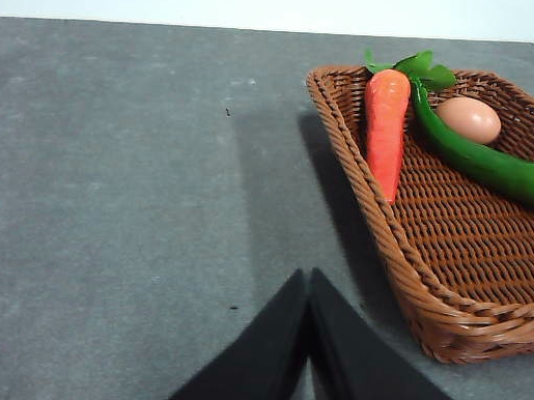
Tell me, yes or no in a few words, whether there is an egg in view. Yes, there is one.
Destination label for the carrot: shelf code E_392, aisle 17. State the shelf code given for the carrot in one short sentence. The shelf code for the carrot is E_392.
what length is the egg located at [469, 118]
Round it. 5 centimeters.
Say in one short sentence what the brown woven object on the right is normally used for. It is normally used for holding or carrying things such as food.
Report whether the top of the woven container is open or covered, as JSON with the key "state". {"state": "open"}
